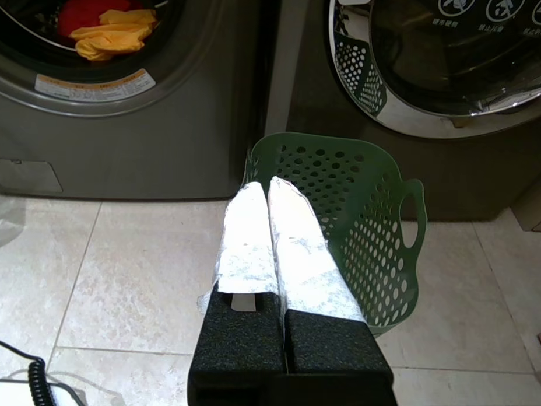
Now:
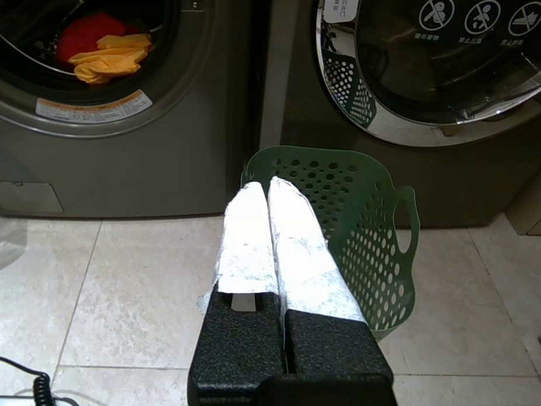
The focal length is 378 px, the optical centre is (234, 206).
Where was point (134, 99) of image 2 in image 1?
[137, 78]
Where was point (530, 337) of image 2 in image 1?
[529, 334]
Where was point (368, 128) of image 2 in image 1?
[377, 117]
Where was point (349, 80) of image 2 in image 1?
[360, 66]
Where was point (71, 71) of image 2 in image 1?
[73, 47]
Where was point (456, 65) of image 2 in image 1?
[473, 54]
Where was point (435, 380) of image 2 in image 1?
[431, 373]
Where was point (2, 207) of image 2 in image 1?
[0, 184]
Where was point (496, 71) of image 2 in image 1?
[516, 62]
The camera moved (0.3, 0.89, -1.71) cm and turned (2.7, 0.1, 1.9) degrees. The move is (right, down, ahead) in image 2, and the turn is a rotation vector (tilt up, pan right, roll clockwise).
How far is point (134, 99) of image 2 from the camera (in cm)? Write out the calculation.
In image 1: (137, 78)
Lens distortion: small
Without the rotation = (137, 78) rotated by (-2.7, -0.1, -1.9) degrees = (134, 101)
Disparity in y = 101 − 99 = 2 px, too small to triangulate
Depth ≈ 79.5 cm
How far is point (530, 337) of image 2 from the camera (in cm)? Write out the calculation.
In image 1: (529, 334)
Lens distortion: too large to triangulate
Depth ≈ 85.7 cm
